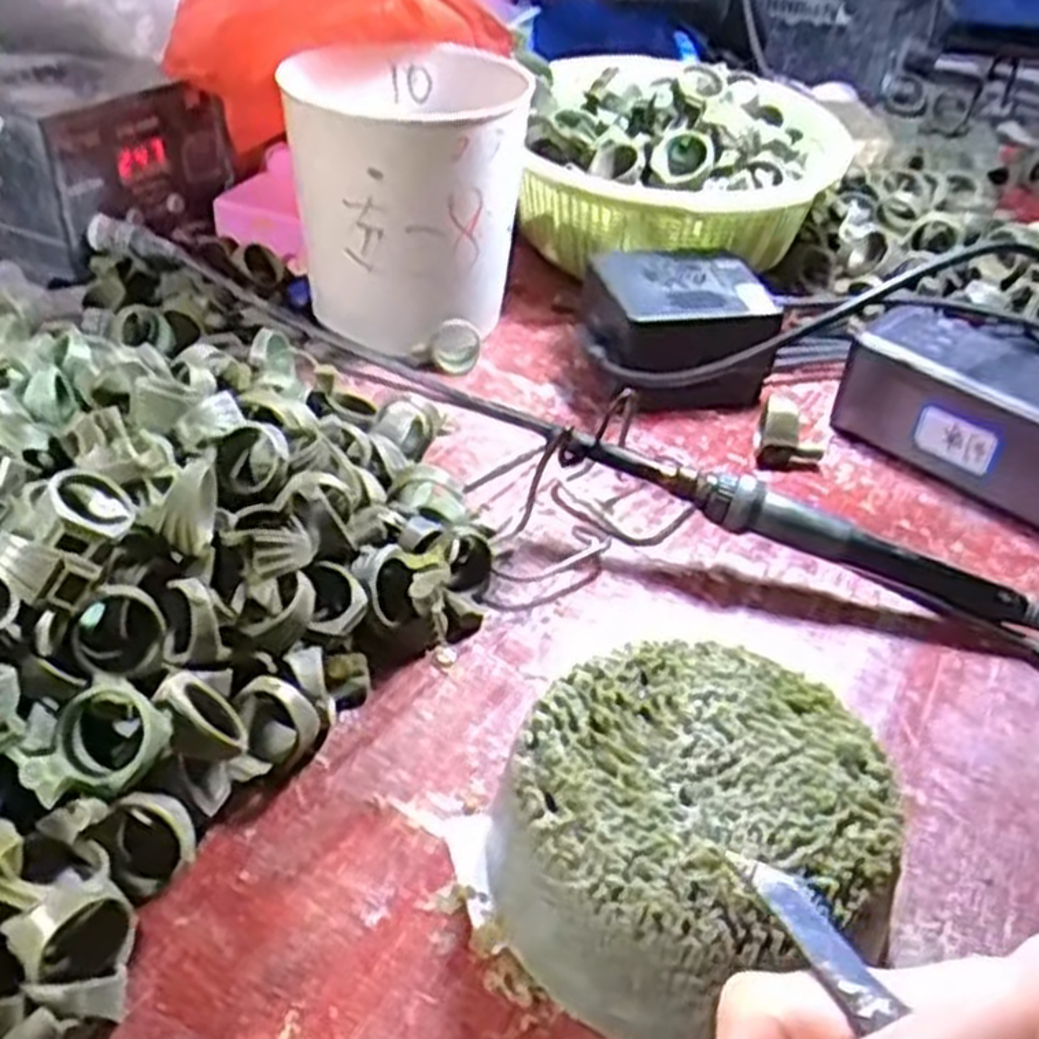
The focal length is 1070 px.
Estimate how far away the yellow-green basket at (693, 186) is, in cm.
58.8
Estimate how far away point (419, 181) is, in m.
0.48
